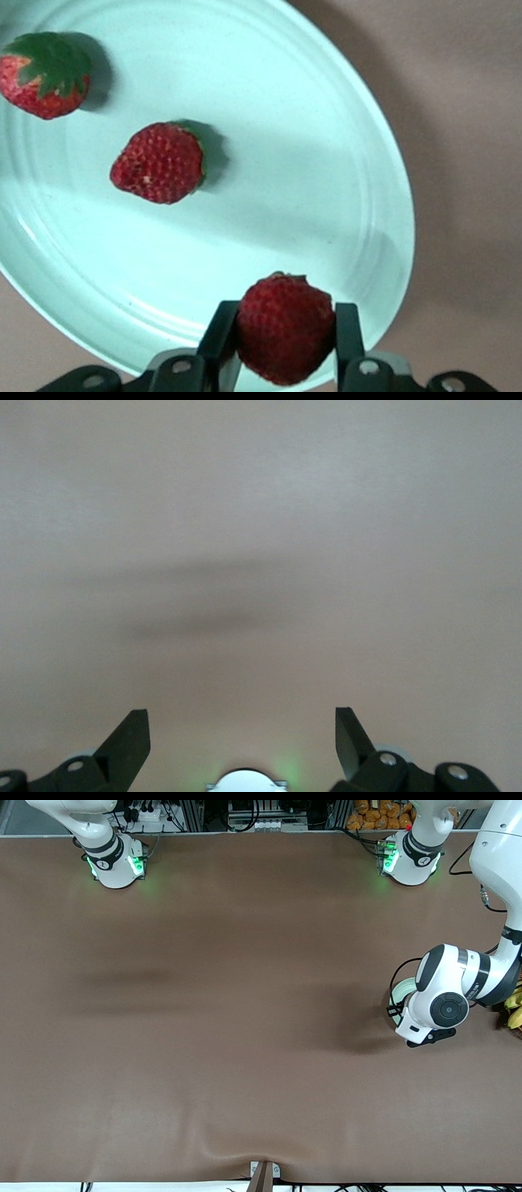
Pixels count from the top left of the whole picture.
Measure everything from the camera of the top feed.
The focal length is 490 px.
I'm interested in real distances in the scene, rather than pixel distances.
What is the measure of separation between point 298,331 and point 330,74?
0.273 feet

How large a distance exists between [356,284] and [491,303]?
0.187 ft

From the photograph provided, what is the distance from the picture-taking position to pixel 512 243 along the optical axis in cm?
17.8

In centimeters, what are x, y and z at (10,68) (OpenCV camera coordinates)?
(-8.8, -4.6, 17.9)

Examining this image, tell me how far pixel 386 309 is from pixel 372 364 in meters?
0.068

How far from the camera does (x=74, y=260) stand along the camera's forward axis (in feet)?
0.832

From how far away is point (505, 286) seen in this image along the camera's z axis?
7.40 inches

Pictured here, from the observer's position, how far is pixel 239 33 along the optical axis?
0.172 metres

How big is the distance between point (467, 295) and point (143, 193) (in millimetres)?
136

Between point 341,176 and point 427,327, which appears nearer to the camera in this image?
point 341,176

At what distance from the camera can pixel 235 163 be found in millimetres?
200

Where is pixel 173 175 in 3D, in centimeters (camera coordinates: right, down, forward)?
(-3.1, -0.8, 18.0)

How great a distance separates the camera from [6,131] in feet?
0.735

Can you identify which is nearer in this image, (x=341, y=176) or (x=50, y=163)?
(x=341, y=176)

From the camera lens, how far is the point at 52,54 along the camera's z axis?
0.181 m

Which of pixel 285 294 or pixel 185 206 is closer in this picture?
pixel 285 294

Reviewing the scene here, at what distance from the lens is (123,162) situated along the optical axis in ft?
0.589
